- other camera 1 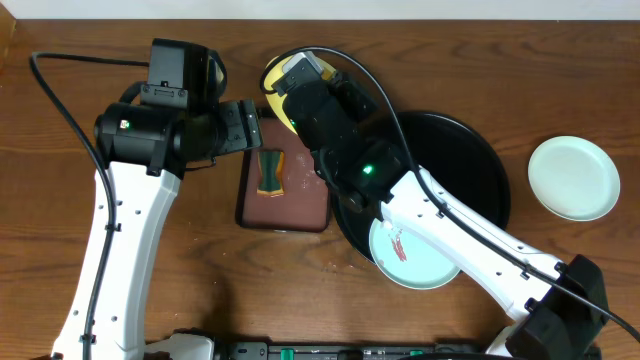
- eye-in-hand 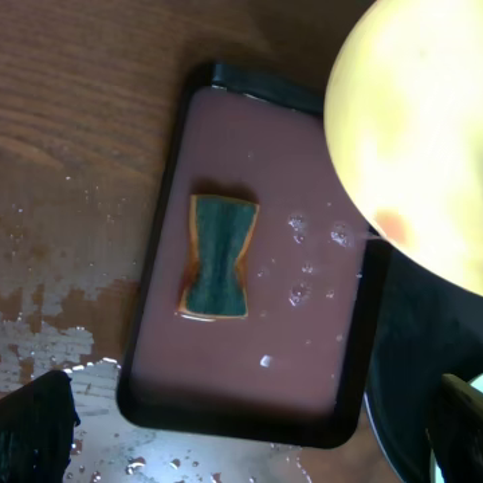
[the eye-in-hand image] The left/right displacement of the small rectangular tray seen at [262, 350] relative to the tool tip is 0.9 cm right.
